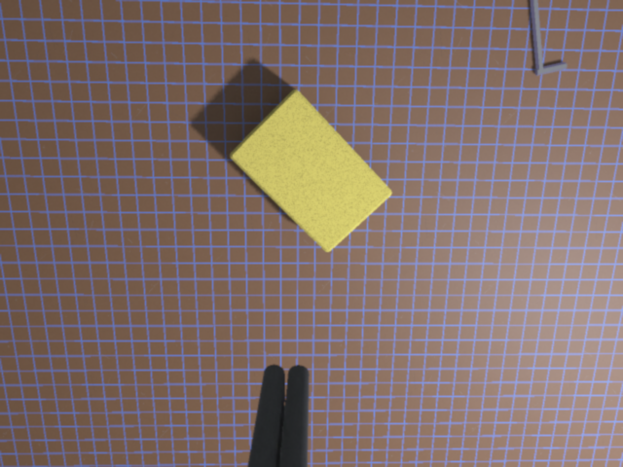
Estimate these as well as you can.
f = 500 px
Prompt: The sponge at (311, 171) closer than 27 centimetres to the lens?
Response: no

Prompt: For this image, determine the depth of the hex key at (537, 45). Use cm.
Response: roughly 39.6 centimetres

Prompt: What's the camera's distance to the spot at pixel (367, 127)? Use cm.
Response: roughly 41.4 centimetres

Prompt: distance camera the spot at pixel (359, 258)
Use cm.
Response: roughly 44.5 centimetres

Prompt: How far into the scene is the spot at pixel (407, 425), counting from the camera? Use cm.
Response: roughly 49.4 centimetres

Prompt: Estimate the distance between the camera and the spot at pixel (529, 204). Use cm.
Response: roughly 43.7 centimetres

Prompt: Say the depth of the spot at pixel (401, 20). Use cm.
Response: roughly 39.3 centimetres

